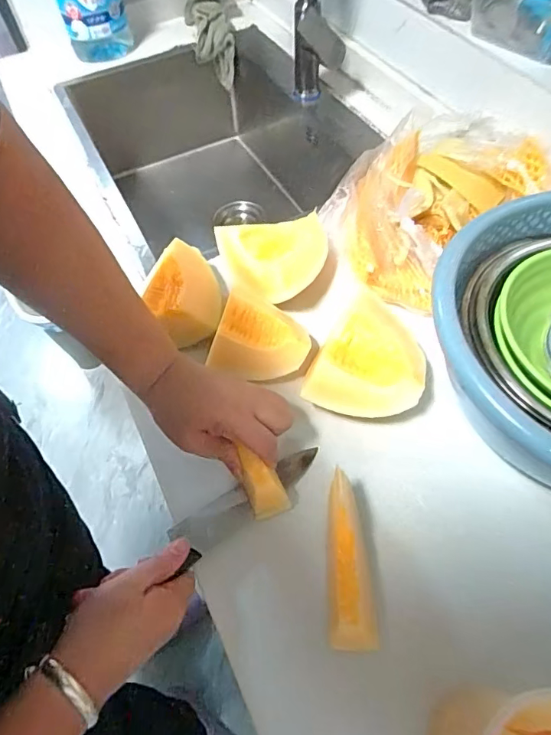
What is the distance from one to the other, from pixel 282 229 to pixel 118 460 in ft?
3.284

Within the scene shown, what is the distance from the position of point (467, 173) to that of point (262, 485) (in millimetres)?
498

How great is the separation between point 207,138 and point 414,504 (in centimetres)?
100.6

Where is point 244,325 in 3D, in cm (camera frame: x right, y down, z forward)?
(-3.3, -4.6, 49.3)

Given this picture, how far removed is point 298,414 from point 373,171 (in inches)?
14.04

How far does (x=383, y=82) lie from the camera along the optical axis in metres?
0.778

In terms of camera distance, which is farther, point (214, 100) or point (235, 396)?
point (214, 100)

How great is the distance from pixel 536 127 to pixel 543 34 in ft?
0.333

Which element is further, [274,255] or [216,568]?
[274,255]

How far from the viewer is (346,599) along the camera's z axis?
34.5 cm

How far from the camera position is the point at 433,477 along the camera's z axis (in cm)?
43.7

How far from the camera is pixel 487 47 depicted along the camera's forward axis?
0.596 m

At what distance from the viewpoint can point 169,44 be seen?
97.7 cm

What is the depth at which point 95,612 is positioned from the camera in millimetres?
328

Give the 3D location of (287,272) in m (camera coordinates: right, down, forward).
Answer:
(0.014, -0.108, 0.520)

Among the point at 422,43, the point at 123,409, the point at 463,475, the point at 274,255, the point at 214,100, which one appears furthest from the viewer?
the point at 123,409

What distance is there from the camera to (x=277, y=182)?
3.378ft

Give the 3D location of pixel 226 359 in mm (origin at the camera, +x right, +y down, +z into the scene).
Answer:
(-51, -8, 475)

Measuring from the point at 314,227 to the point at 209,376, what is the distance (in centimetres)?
25.9

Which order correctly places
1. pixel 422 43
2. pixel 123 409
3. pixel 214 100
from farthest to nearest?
1. pixel 123 409
2. pixel 214 100
3. pixel 422 43

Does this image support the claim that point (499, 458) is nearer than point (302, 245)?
Yes

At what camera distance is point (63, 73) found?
101.0 cm

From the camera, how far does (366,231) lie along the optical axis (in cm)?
56.5
